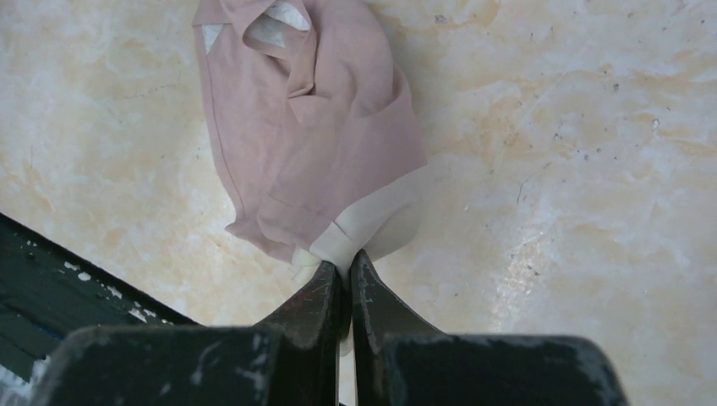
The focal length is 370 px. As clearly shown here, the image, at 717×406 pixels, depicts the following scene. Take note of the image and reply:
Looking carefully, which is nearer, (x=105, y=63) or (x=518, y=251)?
(x=518, y=251)

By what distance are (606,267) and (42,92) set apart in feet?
1.457

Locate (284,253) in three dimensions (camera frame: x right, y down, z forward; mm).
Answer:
(-51, 33, 250)

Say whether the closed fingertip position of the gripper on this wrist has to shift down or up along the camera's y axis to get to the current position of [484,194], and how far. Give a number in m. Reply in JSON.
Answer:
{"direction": "up", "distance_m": 0.028}

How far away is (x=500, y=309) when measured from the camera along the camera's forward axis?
23.0 cm

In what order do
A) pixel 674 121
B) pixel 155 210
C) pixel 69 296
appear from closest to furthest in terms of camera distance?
pixel 674 121 < pixel 155 210 < pixel 69 296

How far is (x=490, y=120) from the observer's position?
227mm

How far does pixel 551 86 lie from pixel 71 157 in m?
0.366

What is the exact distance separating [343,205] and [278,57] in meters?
0.147

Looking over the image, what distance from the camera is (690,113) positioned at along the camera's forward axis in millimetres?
203

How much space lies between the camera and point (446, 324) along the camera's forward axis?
238 millimetres

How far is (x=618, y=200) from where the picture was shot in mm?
213

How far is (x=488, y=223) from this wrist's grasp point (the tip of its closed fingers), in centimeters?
11.8

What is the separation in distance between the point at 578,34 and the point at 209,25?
0.248 m

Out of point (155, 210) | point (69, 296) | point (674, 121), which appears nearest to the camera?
point (674, 121)

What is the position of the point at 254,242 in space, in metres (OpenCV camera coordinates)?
(-0.073, 0.026, 0.256)

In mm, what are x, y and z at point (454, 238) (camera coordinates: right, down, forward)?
(61, 21, 235)

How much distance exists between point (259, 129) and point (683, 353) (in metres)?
0.295

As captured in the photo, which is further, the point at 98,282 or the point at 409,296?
the point at 98,282

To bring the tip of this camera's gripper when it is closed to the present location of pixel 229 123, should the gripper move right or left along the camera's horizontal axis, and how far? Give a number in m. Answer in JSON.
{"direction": "left", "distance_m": 0.089}

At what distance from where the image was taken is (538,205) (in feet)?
0.731

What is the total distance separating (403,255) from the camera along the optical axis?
0.243 m

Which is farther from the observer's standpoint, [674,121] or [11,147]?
[11,147]

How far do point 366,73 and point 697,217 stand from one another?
20.8 centimetres

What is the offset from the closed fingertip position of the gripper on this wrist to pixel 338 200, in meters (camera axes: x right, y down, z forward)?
(-0.005, -0.023, 0.007)

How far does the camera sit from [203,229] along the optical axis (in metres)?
0.276

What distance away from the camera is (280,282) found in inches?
10.36
